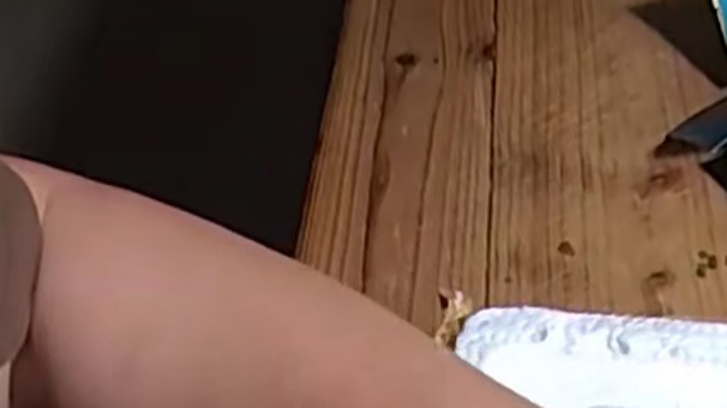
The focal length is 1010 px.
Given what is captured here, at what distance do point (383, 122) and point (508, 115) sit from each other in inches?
2.47

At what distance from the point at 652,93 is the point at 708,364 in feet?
0.672

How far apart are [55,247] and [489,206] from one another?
23.2cm

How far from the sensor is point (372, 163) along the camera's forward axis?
1.590 ft

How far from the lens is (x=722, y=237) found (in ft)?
1.439

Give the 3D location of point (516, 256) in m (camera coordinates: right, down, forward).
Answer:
(0.067, 0.023, 0.436)

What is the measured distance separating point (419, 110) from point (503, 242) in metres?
0.094

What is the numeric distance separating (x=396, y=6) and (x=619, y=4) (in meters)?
0.142

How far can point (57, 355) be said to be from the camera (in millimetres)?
265

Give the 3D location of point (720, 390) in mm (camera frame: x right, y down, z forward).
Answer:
(120, 62, 334)

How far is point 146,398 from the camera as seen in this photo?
10.00 inches

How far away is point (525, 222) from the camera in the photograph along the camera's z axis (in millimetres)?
453

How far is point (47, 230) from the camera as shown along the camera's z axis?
27.8cm

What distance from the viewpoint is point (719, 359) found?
337mm

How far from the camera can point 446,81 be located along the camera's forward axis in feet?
1.714

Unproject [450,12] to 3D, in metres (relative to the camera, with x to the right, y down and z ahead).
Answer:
(0.051, -0.111, 0.585)

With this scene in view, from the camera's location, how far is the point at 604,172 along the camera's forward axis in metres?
0.469
